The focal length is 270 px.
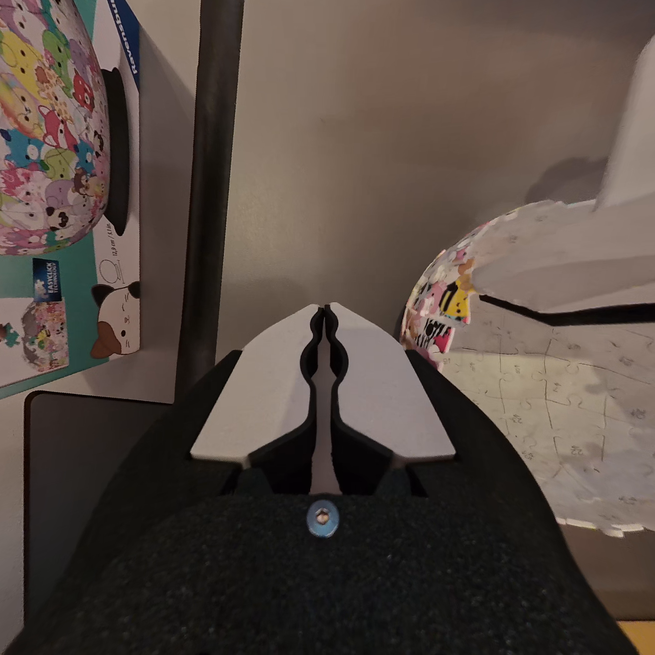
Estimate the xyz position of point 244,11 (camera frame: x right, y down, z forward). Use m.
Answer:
(-0.048, -0.182, 0.158)

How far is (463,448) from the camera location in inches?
2.54

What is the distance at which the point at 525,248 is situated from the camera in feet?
0.230

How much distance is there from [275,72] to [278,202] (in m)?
0.073

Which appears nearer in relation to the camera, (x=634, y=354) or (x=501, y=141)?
(x=634, y=354)

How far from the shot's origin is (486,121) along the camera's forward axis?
0.172 m

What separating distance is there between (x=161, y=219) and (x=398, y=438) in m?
0.184

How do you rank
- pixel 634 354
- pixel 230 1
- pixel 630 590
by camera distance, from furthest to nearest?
pixel 630 590 → pixel 230 1 → pixel 634 354

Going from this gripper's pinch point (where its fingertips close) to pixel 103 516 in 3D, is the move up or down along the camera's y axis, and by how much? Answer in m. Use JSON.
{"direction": "down", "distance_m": 0.046}

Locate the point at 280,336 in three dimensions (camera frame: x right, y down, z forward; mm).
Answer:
(-17, 3, 102)

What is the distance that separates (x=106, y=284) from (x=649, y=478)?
0.824ft

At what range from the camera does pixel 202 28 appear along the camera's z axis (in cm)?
15.8

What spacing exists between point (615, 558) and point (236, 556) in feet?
1.104

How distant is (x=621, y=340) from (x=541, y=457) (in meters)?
0.068

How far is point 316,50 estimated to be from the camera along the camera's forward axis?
162 mm

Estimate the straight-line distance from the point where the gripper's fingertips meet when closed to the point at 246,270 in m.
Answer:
0.067

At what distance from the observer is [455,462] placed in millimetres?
62

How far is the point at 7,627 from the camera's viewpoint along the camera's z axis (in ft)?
0.651

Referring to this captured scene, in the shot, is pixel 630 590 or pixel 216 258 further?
pixel 630 590

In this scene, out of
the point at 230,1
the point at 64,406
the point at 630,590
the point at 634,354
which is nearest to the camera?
the point at 634,354

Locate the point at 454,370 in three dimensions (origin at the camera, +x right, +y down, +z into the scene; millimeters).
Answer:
(74, 25, 161)

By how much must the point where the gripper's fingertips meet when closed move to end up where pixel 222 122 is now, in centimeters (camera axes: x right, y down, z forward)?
(-6.1, -11.3, 2.2)

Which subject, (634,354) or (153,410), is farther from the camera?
(153,410)

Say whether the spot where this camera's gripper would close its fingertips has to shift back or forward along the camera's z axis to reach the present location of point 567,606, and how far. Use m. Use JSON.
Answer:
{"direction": "back", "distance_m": 0.102}

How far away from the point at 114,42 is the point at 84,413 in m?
0.212

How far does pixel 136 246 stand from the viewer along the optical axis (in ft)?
0.548

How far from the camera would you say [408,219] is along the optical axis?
178 millimetres
